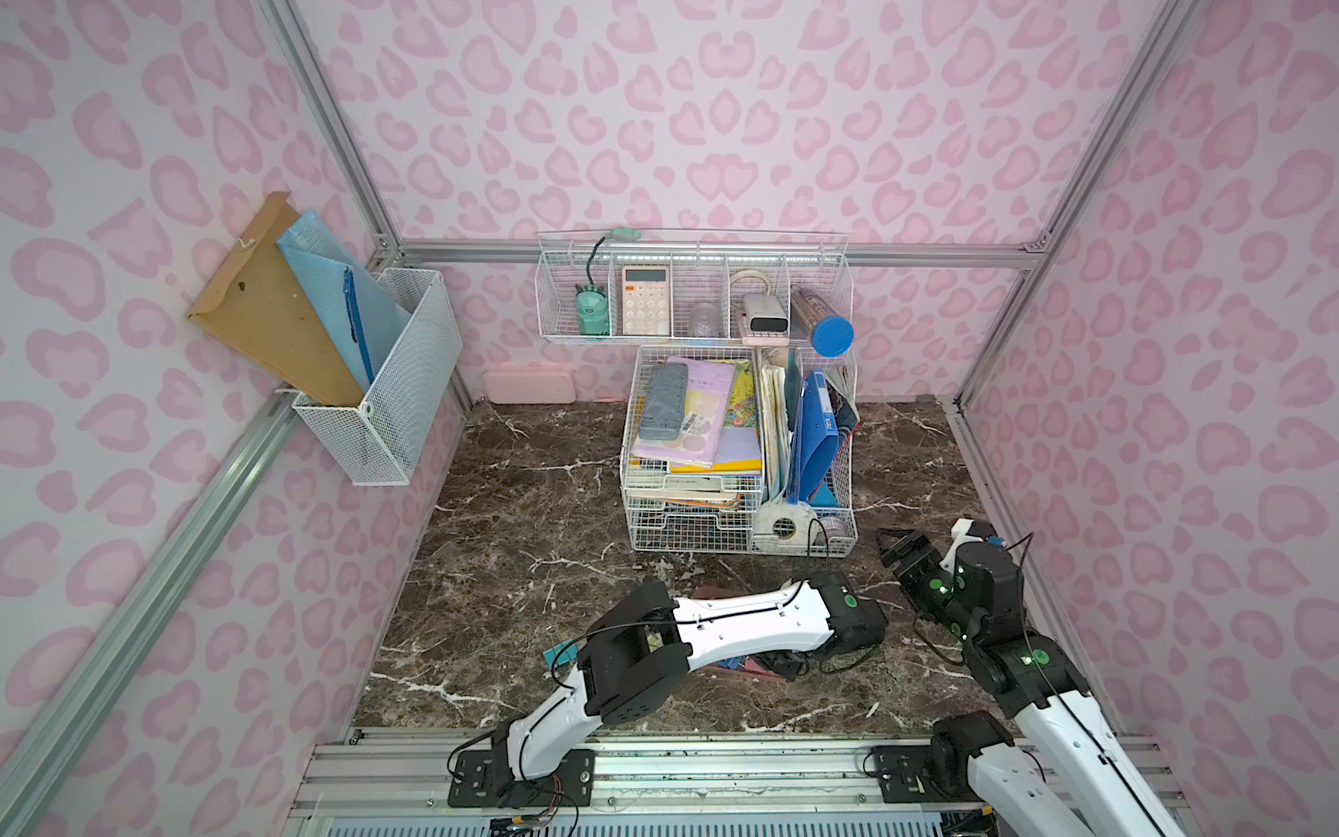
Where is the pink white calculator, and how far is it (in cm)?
(645, 289), 96.1 cm
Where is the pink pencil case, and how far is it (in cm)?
(498, 386), 120.3 cm
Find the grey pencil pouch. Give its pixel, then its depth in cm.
(666, 395), 89.6 cm
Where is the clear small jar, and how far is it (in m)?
(704, 319), 0.969 m
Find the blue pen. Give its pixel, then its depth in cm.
(357, 323), 68.2 cm
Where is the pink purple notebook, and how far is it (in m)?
(710, 383), 0.953 m
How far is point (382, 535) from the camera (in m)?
0.958
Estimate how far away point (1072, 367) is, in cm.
93.9
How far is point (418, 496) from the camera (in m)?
1.084
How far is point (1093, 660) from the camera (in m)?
0.891
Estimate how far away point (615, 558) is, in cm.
97.9
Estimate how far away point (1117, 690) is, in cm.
84.2
